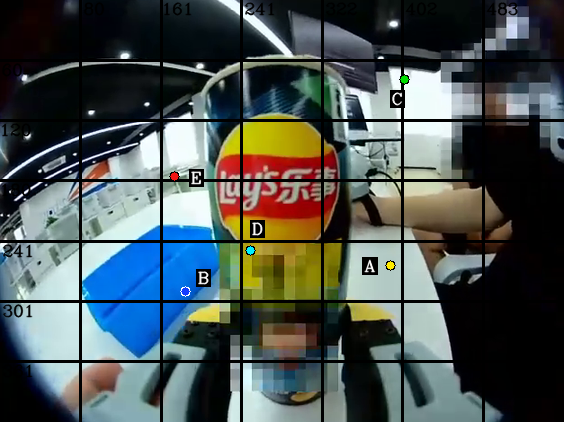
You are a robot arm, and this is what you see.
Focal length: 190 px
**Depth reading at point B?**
About 0.225 m

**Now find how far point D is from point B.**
About 0.224 m

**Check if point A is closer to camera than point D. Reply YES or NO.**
NO

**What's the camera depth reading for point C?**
About 2.762 m

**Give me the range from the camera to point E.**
About 2.503 m

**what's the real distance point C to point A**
About 4.692 m

